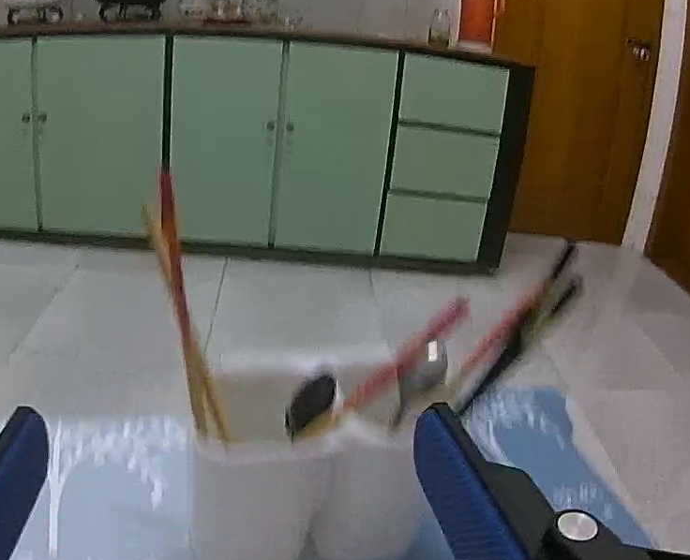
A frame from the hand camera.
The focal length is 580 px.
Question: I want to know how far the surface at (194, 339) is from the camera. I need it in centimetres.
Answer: 28.9cm

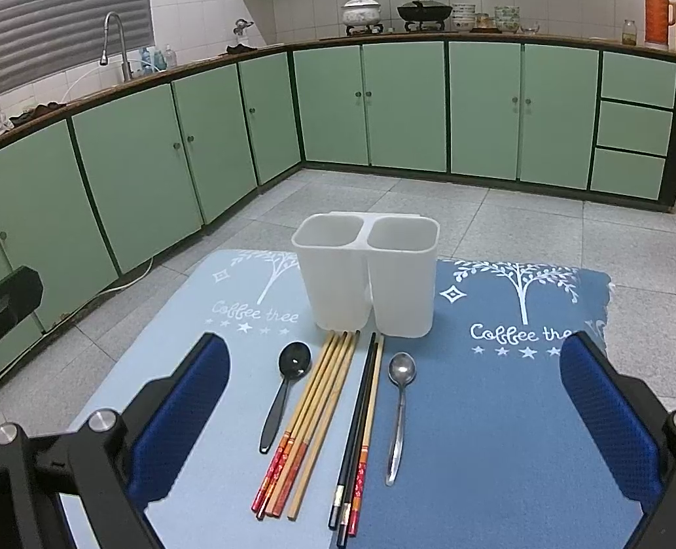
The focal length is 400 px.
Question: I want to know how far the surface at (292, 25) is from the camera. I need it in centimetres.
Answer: 251.4cm

